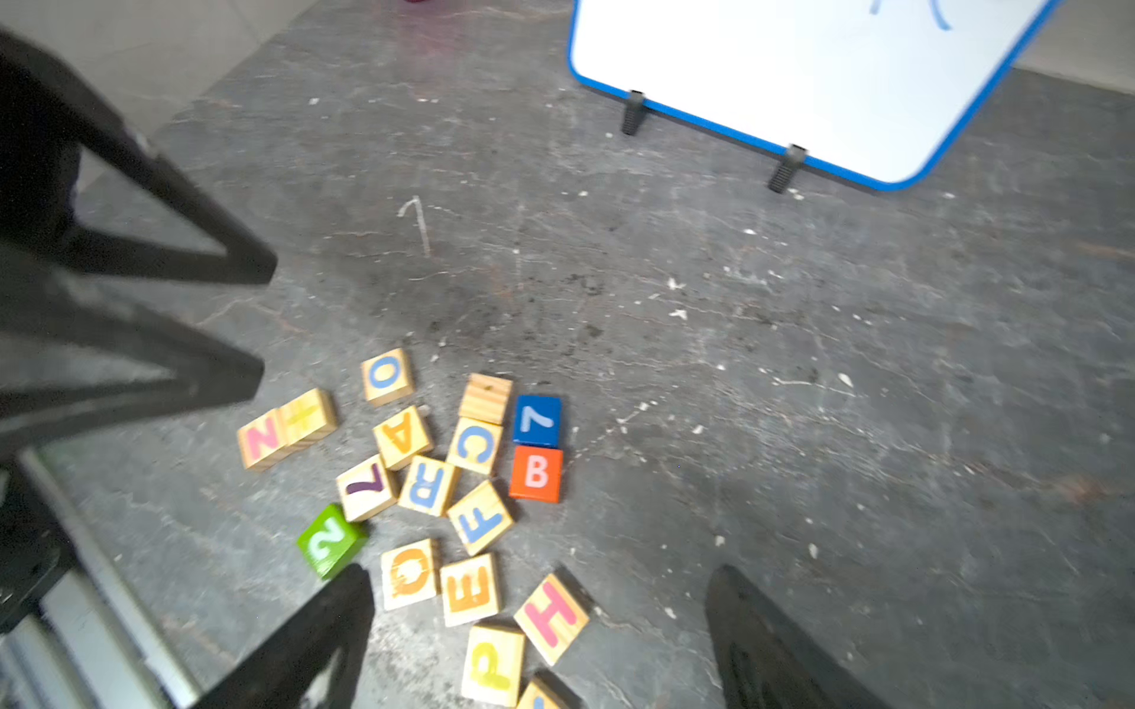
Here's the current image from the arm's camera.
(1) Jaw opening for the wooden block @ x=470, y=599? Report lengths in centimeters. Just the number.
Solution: 3.1
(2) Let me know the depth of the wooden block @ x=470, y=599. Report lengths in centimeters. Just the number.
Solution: 22.3
